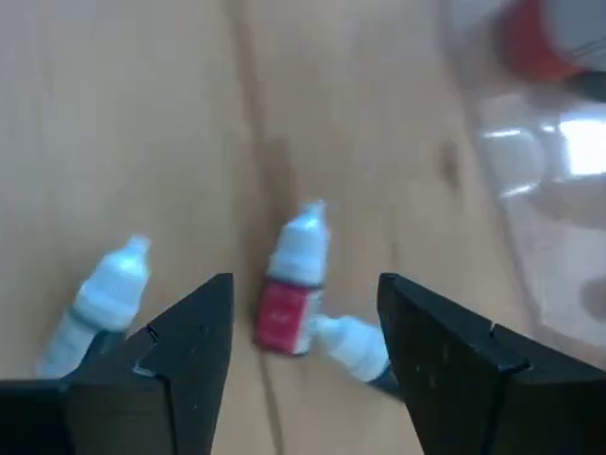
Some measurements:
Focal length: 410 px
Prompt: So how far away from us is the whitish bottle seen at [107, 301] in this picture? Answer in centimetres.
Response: 11.3 centimeters.

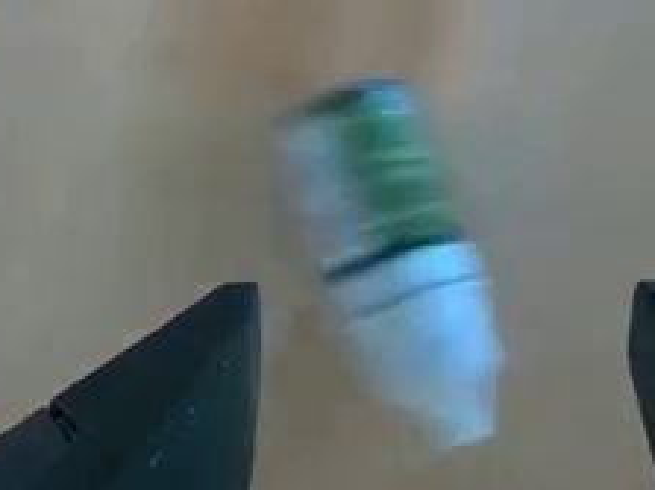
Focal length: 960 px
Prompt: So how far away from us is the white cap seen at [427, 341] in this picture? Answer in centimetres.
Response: 12.4 centimeters.

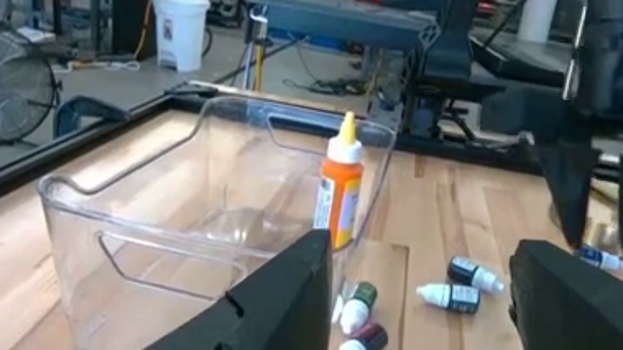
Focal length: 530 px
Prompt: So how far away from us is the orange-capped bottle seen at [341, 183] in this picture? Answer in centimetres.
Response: 35.0 centimeters.

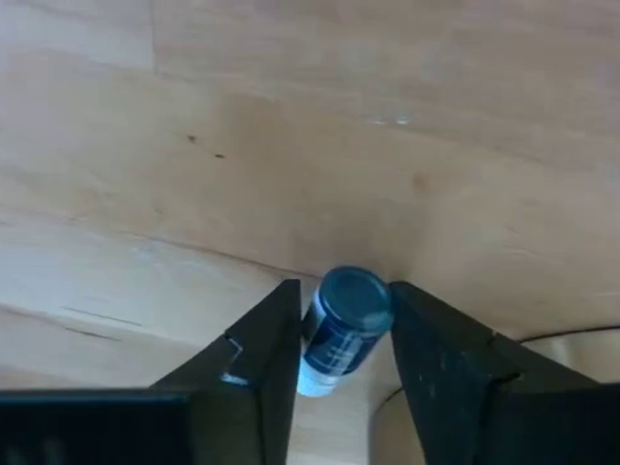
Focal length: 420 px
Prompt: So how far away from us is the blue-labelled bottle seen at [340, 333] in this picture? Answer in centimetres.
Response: 9.3 centimeters.

